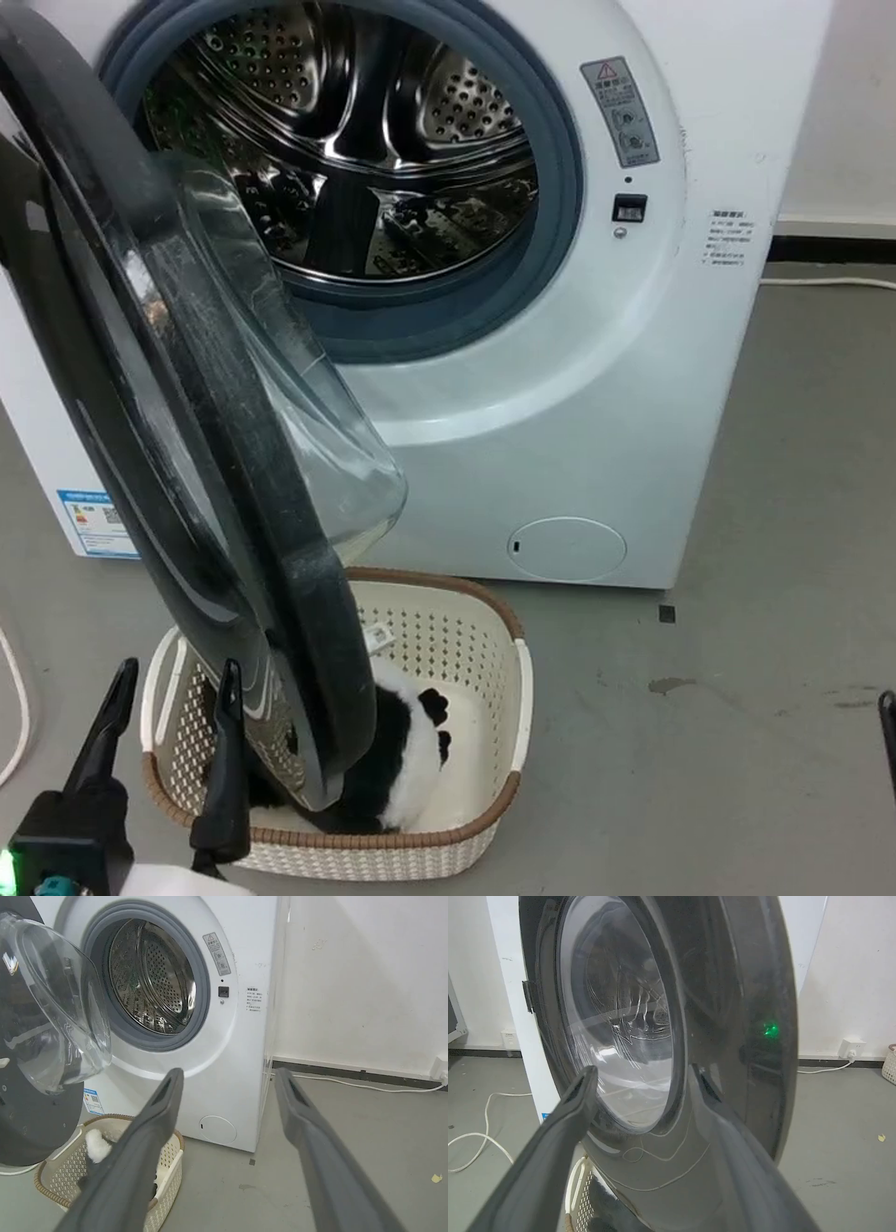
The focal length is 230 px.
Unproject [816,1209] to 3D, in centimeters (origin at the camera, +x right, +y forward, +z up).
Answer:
(35.7, 59.5, -36.2)

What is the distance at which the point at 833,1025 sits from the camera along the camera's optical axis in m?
1.122

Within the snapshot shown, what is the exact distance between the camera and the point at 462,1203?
1.643ft

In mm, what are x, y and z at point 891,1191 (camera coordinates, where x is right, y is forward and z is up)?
(600, 651, -349)

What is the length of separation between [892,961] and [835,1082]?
55.9 cm

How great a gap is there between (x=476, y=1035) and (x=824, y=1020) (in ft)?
5.562

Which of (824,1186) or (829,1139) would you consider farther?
(829,1139)

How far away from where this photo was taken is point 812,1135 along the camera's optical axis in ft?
2.674

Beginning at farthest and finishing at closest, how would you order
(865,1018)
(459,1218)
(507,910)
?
(865,1018)
(459,1218)
(507,910)

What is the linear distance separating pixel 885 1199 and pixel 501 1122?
3.861 ft

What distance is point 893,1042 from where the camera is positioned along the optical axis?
46.92 inches

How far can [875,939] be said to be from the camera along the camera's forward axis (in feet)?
3.075

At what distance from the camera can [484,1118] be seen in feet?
2.437

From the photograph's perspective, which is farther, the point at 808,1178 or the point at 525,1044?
the point at 808,1178

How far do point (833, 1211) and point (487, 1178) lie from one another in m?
0.906

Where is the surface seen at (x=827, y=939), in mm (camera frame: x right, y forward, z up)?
(616, 925, 494)

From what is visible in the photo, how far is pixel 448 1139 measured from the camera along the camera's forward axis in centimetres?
65.1

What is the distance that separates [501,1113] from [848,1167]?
3.785ft

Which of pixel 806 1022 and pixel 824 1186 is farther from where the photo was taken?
pixel 806 1022

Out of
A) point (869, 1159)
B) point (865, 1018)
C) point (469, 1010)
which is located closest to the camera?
point (869, 1159)

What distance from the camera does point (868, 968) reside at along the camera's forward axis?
0.996 meters

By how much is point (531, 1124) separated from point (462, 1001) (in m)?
0.754

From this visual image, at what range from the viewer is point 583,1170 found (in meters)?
0.469
